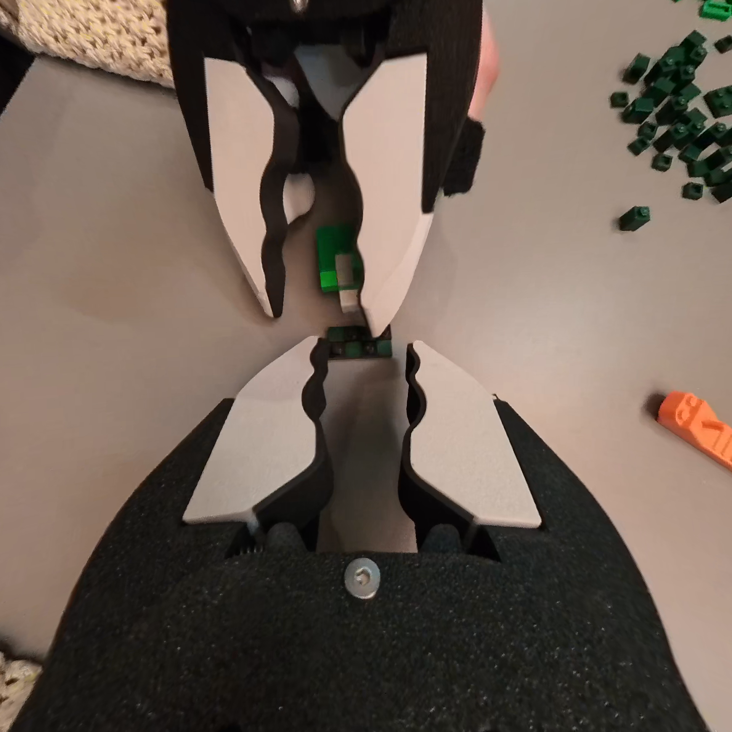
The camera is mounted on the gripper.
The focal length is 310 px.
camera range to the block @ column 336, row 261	6 inches.
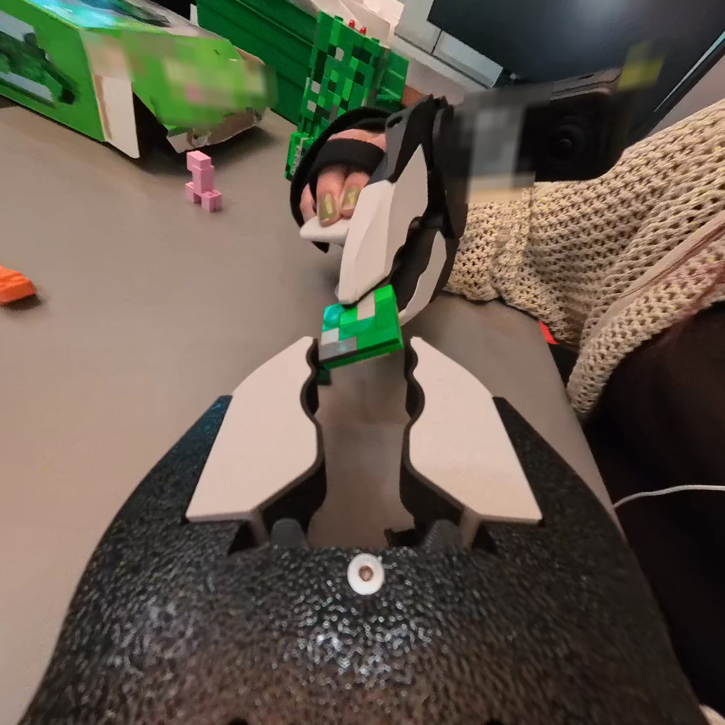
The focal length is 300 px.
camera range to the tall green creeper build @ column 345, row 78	12 inches.
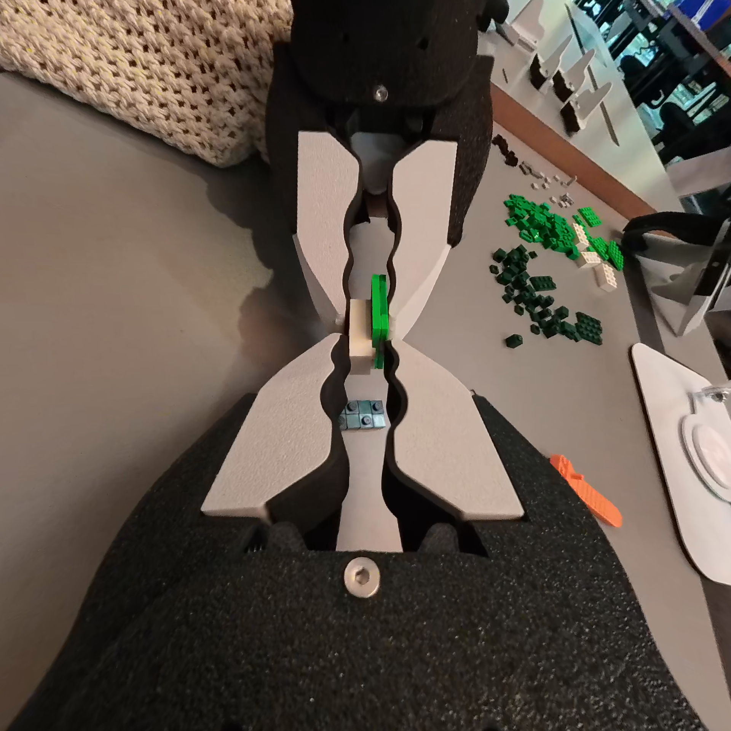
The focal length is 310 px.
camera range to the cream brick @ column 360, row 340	5 inches.
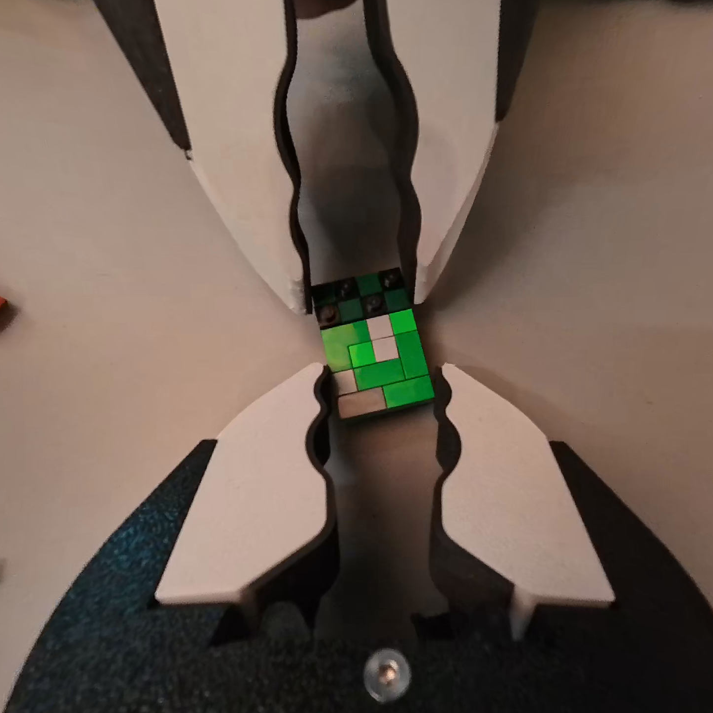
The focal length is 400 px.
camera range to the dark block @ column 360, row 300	6 inches.
